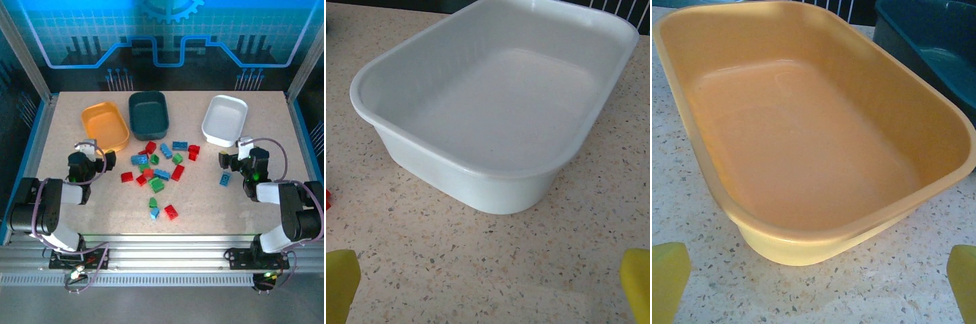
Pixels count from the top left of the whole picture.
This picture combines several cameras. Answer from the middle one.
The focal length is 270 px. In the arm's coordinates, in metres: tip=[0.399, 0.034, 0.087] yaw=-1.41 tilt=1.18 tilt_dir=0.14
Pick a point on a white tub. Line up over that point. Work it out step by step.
White tub: at (497, 108)
Going straight down, the gripper lands at: (483, 313)
Gap right in the picture ≈ 0.013 m
Gap up in the picture ≈ 0.180 m
Picture right, in the arm's axes = (cos(yaw), sin(yaw)) = (cos(-1.41), sin(-1.41)) = (0.160, -0.987)
Picture up, in the arm's axes = (-sin(yaw), cos(yaw)) = (0.987, 0.160)
Move = gap right × picture right + gap up × picture up = 0.013 × (0.160, -0.987) + 0.180 × (0.987, 0.160) = (0.180, 0.016) m
New position = tip + move = (0.399, 0.034) + (0.180, 0.016) = (0.579, 0.050) m
Length of the move = √(0.180² + 0.016²) = 0.181 m
Already lined up (within 0.02 m)? 0.181 ≥ 0.02, so no
